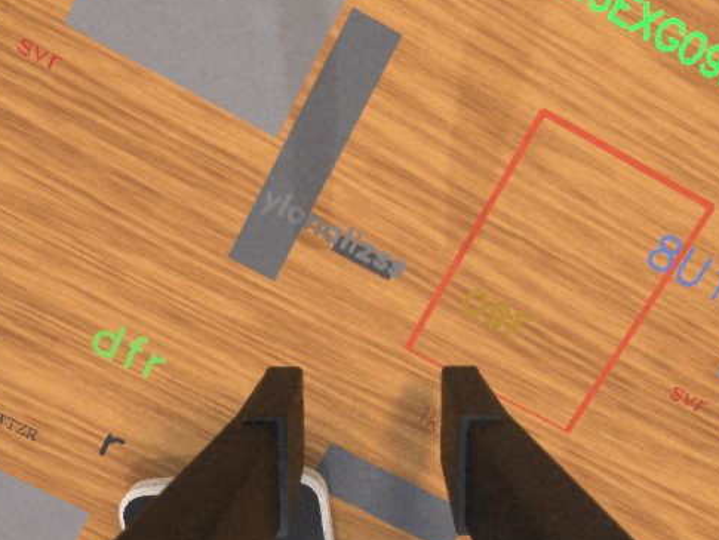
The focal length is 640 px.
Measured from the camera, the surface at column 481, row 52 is 18 cm away.
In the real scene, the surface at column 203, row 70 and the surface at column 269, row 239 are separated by 5 cm, point to point.
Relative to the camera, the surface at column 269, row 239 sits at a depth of 20 cm.
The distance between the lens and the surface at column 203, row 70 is 19 cm.
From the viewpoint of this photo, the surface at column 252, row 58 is 19 cm away.
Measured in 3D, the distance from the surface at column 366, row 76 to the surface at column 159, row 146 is 7 cm.
